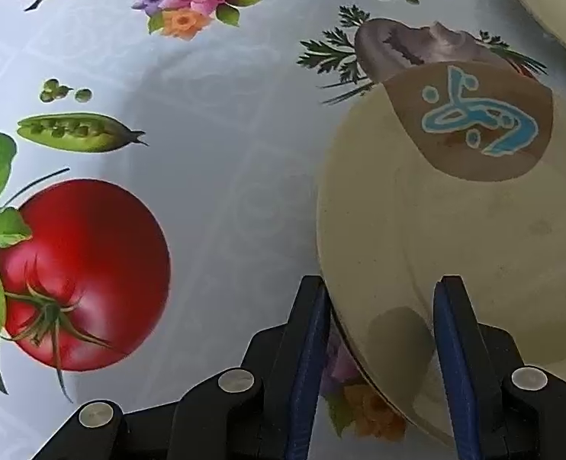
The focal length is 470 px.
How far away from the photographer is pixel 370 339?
0.377 ft

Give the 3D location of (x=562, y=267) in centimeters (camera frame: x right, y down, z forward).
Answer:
(9.6, 1.5, 14.2)

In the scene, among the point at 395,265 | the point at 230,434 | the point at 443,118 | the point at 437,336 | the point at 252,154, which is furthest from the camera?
the point at 252,154

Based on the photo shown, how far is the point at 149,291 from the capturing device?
148 millimetres

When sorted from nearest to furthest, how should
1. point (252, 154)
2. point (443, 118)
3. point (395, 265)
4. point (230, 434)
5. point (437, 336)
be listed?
point (230, 434) < point (437, 336) < point (395, 265) < point (443, 118) < point (252, 154)

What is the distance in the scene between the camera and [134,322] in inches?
5.64

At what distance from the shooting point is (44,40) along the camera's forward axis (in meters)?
0.185

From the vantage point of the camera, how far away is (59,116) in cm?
17.0

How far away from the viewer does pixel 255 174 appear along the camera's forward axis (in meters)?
0.167

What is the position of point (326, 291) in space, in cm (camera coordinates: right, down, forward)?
(1.0, 1.5, 11.5)

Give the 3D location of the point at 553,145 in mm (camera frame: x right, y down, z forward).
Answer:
(102, -31, 156)

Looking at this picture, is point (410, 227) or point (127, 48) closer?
point (410, 227)

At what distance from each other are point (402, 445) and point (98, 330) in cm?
10.0

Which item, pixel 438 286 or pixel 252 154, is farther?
pixel 252 154

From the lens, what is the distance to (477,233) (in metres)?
0.142

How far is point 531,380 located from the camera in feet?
0.237

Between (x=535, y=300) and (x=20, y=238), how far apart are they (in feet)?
0.584

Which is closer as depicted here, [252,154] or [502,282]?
[502,282]

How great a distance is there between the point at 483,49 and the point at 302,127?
0.349 feet

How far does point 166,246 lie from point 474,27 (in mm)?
182

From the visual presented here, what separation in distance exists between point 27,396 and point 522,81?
0.695ft

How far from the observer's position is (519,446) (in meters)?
0.064

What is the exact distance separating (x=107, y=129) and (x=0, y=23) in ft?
0.325
